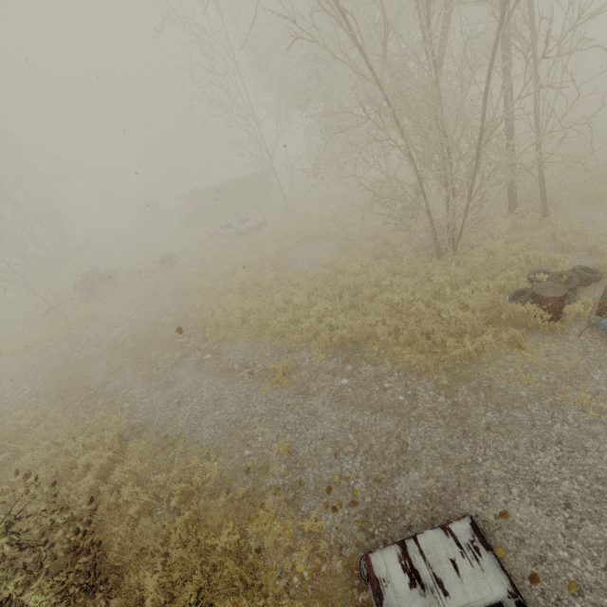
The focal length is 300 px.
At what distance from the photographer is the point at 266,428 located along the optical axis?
7.16 m

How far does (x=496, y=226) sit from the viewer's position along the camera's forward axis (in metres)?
10.7

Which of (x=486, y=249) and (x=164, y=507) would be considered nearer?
(x=164, y=507)

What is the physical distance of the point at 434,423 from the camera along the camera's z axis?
6051 millimetres

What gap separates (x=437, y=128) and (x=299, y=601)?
35.7ft

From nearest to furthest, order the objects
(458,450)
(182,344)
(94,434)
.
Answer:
(458,450)
(94,434)
(182,344)

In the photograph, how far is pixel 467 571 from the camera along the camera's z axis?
3582 millimetres

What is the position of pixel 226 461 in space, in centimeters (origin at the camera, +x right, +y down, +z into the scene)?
(-172, 351, 675)

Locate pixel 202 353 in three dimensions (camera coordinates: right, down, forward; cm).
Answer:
(-349, 172, 1048)

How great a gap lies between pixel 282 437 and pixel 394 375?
3.00m

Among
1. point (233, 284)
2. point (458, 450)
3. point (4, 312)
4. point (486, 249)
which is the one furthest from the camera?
point (4, 312)

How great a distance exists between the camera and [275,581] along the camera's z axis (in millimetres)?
4746

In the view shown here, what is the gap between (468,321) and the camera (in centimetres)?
724

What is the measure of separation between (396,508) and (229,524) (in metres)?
3.06

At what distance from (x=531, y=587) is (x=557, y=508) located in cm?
112

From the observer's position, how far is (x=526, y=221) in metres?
10.3

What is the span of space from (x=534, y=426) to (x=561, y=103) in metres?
27.2

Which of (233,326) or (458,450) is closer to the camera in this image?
(458,450)

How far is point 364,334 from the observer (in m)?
8.42

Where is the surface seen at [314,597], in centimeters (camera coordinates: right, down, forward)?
(16, 432, 446)

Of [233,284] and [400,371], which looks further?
[233,284]
